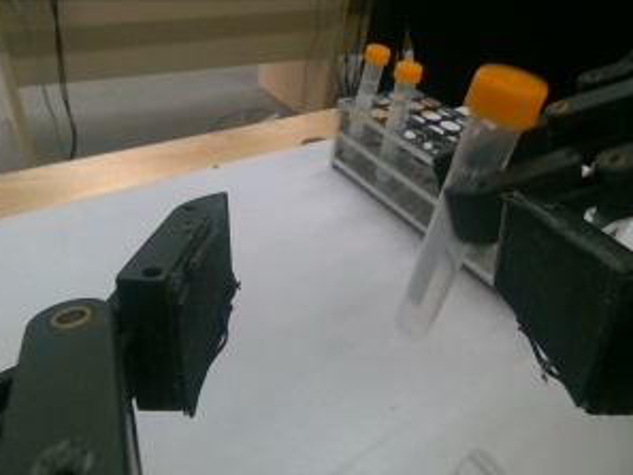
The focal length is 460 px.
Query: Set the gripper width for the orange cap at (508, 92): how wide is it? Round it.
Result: 2 cm
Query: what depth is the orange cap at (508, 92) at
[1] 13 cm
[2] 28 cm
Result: 1
